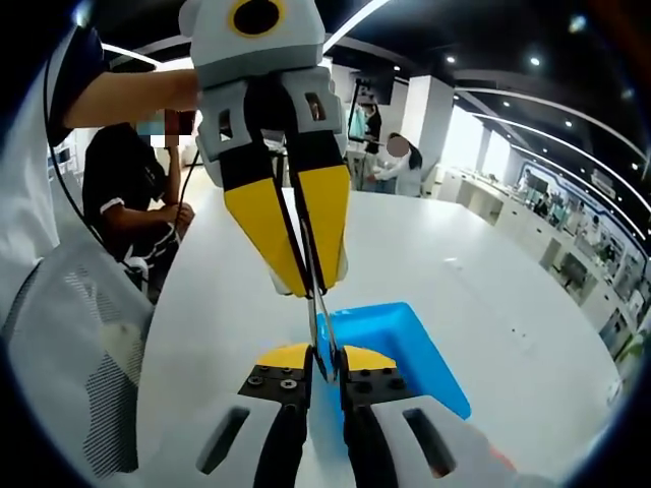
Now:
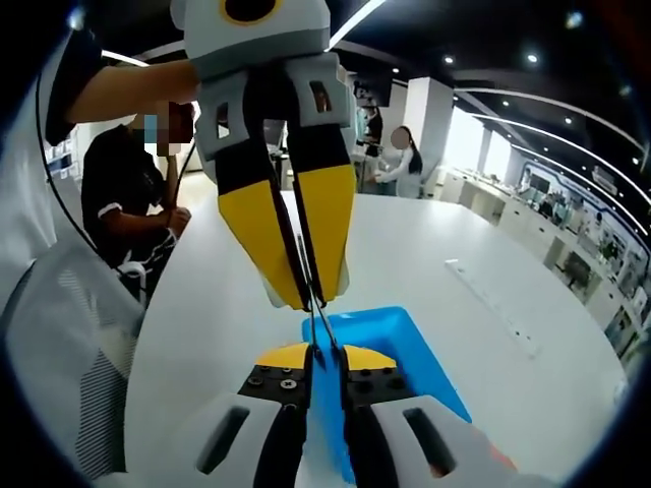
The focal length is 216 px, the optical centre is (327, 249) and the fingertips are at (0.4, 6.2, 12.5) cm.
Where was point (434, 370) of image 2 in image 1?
[439, 366]
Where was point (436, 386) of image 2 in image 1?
[441, 382]
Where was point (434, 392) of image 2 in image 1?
[436, 392]
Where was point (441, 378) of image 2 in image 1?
[446, 374]
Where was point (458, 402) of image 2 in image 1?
[461, 396]
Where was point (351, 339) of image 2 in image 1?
[355, 334]
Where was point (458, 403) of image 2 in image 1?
[461, 397]
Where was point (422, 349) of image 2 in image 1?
[426, 344]
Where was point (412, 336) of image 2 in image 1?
[416, 331]
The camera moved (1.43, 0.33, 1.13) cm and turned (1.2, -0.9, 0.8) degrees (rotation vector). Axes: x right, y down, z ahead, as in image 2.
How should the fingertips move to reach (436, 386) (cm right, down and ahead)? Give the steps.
Match in image 1: (441, 382)
Lens distortion: too large to triangulate
Estimated depth ≈ 16.2 cm
Right of the camera ≈ 10.9 cm
Down from the camera ≈ 13.7 cm
From the fingertips = (right, down, depth) - fingertips = (10.9, 13.7, 16.2) - (0.4, 6.2, 12.5) = (10.5, 7.5, 3.7) cm
Between the fingers? no
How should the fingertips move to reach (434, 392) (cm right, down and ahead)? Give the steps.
Match in image 1: (436, 392)
Lens distortion: too large to triangulate
Estimated depth ≈ 16.1 cm
Right of the camera ≈ 10.8 cm
Down from the camera ≈ 14.5 cm
From the fingertips = (right, down, depth) - fingertips = (10.8, 14.5, 16.1) - (0.4, 6.2, 12.5) = (10.4, 8.3, 3.6) cm
Between the fingers? no
